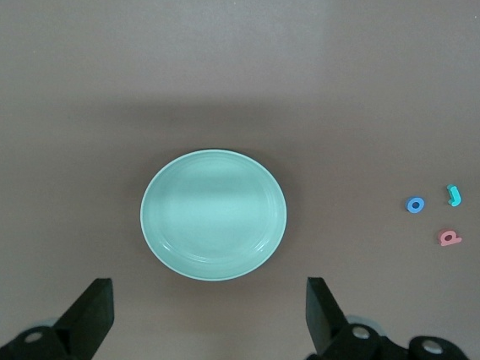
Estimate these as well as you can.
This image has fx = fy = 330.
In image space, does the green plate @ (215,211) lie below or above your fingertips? above
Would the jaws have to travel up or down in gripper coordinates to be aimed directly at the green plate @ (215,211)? down
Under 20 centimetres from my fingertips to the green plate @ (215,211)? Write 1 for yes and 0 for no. 0
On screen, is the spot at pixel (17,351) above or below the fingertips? below
